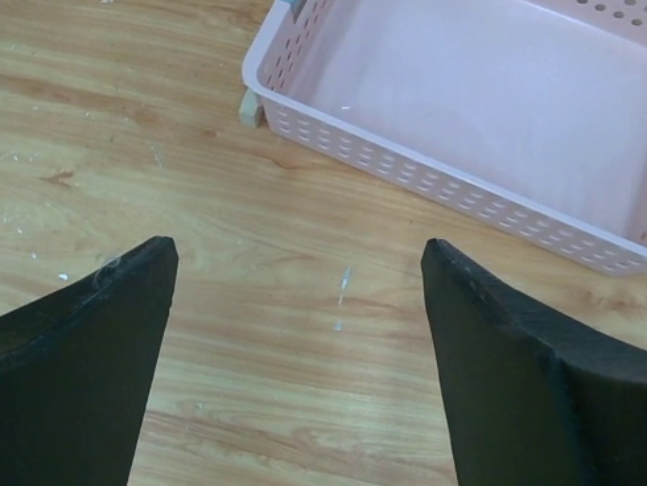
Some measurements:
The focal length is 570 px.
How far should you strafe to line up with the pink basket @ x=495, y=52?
right: 5.6 inches

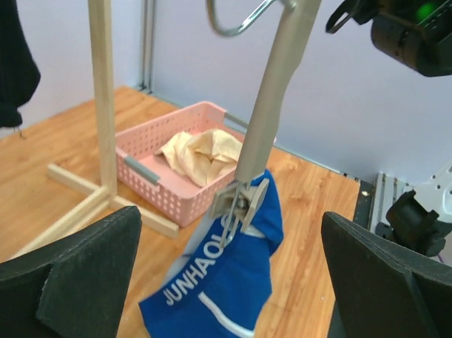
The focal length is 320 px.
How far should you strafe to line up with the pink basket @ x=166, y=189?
left: 4.1 inches

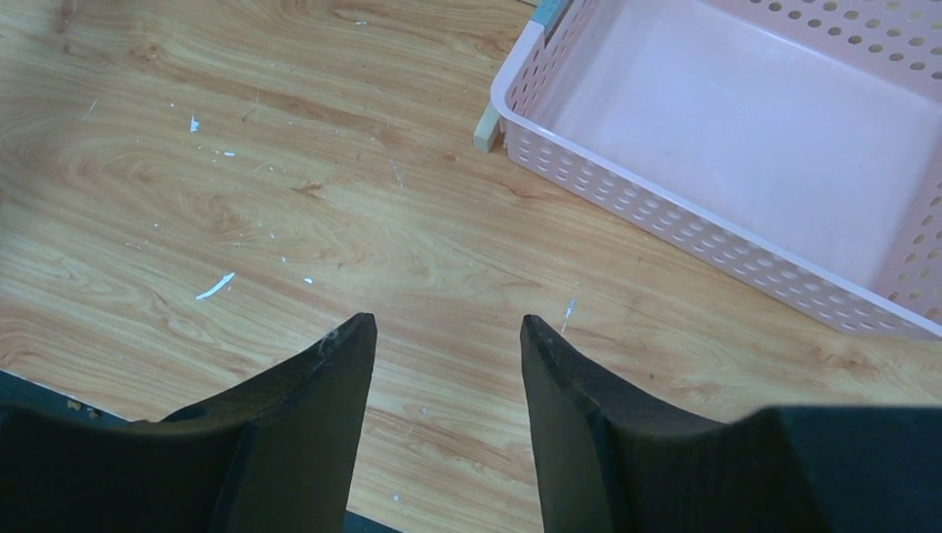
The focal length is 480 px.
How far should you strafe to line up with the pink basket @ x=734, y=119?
right: 8.1 inches

